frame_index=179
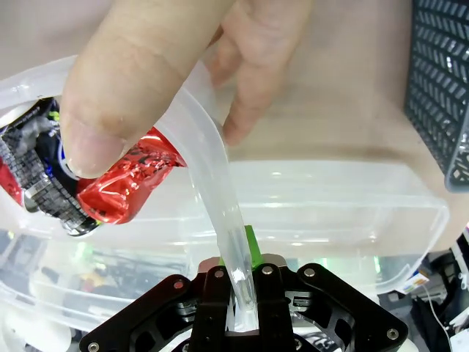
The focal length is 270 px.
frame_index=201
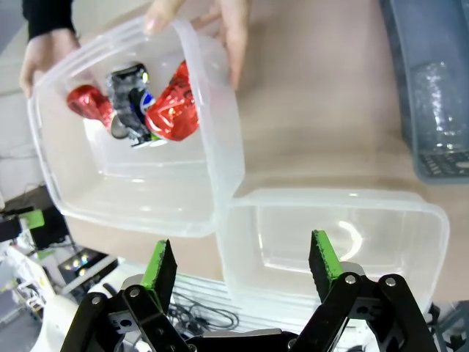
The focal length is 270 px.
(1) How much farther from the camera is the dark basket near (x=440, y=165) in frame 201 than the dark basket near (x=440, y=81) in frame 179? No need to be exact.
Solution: 3 inches
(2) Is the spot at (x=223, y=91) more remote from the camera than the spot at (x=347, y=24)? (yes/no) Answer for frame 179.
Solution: yes
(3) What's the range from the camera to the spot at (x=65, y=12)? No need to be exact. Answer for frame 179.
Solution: 9 inches
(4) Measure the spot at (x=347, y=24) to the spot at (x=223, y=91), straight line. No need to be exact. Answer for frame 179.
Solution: 6 inches
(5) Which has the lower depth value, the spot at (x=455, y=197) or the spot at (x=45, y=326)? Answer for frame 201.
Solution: the spot at (x=455, y=197)
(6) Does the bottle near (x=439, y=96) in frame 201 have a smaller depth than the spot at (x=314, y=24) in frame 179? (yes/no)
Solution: no
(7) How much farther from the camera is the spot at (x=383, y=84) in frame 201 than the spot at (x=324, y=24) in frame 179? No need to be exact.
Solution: 4 inches
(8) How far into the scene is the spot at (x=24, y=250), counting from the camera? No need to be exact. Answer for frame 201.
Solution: 59 inches
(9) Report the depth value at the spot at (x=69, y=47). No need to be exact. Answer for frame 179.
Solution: 10 inches
